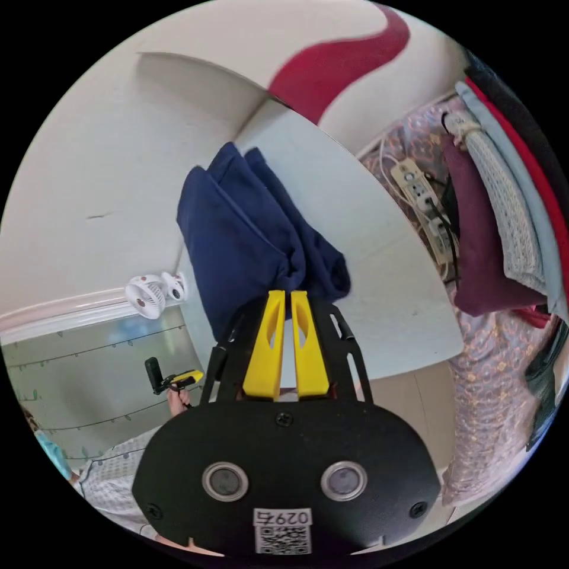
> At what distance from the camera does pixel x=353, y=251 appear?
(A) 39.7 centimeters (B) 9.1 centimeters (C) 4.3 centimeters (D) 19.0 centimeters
(D)
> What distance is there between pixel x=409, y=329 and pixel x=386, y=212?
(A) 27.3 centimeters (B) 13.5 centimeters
(B)
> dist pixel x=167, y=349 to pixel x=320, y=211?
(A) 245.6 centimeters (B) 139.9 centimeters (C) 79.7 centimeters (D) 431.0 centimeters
(C)
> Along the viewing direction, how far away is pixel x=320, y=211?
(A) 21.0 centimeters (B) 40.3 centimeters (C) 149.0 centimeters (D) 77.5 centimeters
(A)
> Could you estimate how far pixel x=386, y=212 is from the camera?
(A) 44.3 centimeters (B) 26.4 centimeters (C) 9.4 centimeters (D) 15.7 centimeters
(D)
